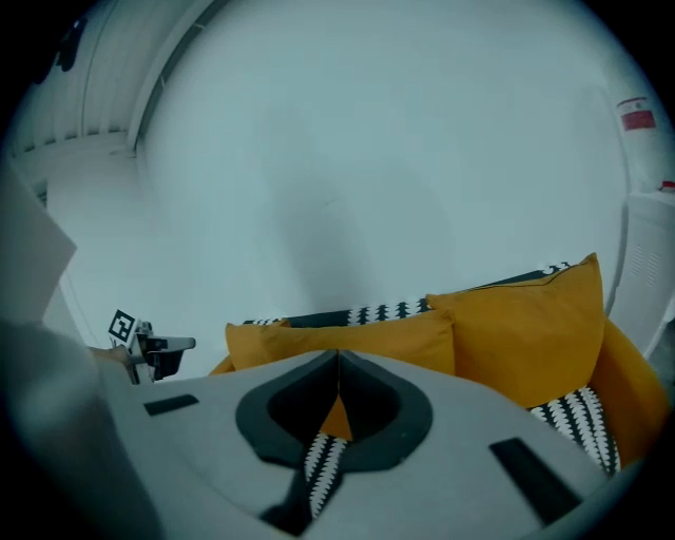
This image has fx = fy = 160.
What's the as-the-crow-flies distance from the surface at (334, 302) to the surface at (290, 281)? Use centimeters. Answer: approx. 19.6 cm
is the surface at (204, 272) further away than 62 cm from cam Answer: yep
Estimate the distance between the camera and the surface at (292, 191). Use centimeters. Answer: approx. 47.5 cm
For the surface at (334, 302) and the surface at (485, 247), whose distance to the camera is larger? Answer: the surface at (334, 302)
